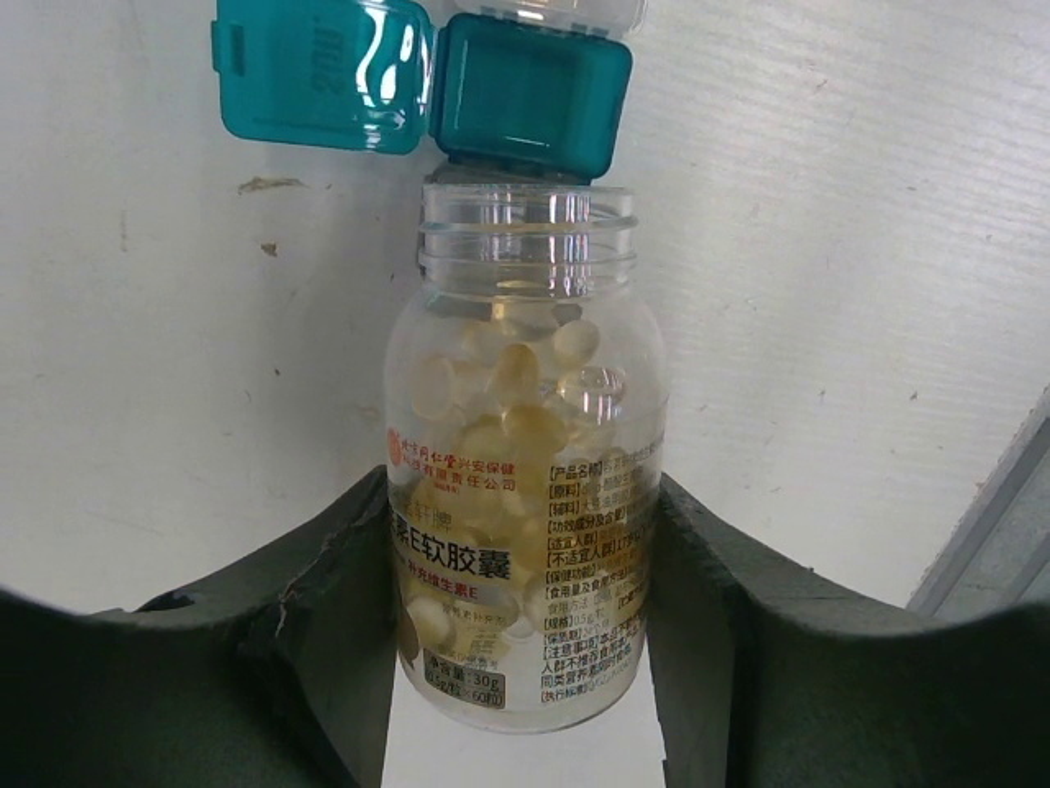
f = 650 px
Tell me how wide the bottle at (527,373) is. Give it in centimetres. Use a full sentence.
The bottle at (527,373) is roughly 4.6 cm across.

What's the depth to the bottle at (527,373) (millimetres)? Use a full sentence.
The bottle at (527,373) appears at a camera distance of 94 mm.

